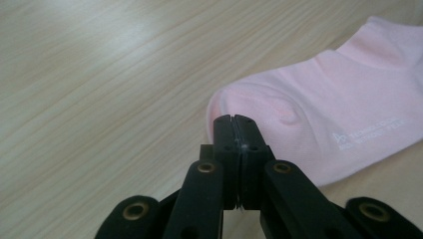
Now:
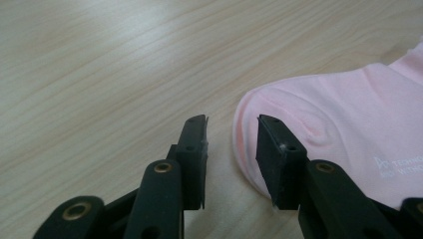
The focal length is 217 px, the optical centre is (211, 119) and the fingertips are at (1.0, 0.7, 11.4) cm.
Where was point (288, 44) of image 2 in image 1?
[265, 56]
